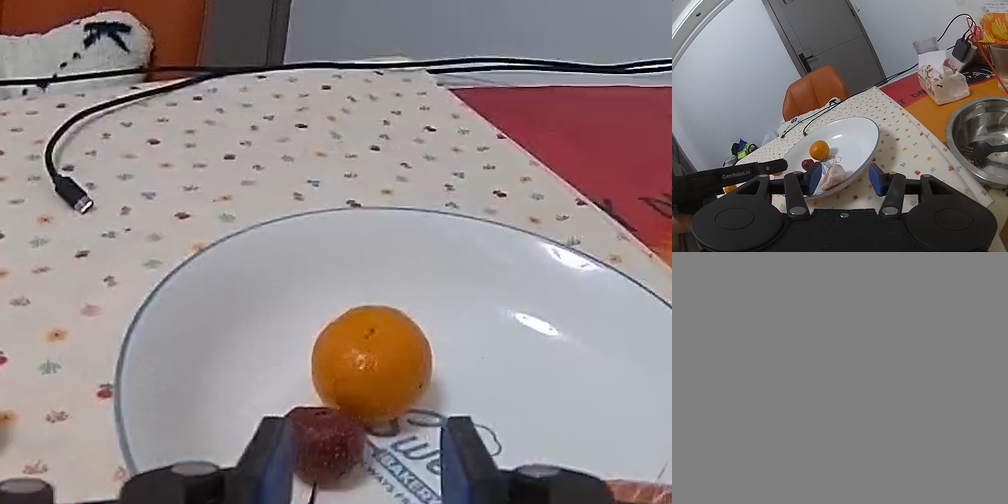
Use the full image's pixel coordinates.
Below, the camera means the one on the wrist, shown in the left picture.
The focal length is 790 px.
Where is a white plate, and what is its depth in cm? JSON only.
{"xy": [592, 305], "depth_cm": 29.9}
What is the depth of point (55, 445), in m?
0.23
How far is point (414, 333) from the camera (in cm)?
25.3
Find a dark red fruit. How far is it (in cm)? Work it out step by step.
Location: (325, 443)
Endpoints: (324, 407), (336, 485)
Span in pixels = sqrt((336 - 324)**2 + (485 - 407)**2) = 79 px
True span ~ 2.4 cm
Distance = focal length * true span / span in pixels = 790 * 2.4 / 79 = 24.0 cm
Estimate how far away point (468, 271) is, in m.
0.31
